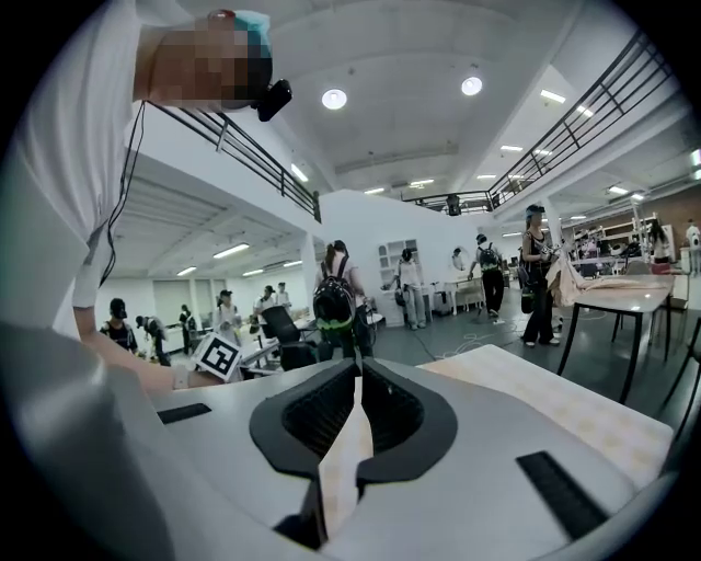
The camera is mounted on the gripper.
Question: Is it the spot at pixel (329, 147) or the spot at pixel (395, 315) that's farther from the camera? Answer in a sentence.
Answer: In this photo, of the spot at pixel (329, 147) and the spot at pixel (395, 315), the more distant one is the spot at pixel (329, 147).

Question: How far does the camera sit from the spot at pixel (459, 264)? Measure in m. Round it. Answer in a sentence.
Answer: Along the camera's viewing axis, the spot at pixel (459, 264) is 3.6 m out.

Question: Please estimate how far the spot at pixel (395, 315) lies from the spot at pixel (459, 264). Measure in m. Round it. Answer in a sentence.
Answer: The segment joining the spot at pixel (395, 315) and the spot at pixel (459, 264) has a length of 2.0 m.

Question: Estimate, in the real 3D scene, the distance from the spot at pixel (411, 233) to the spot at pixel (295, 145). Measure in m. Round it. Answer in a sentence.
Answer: Measured in 3D, the distance from the spot at pixel (411, 233) to the spot at pixel (295, 145) is 3.9 m.

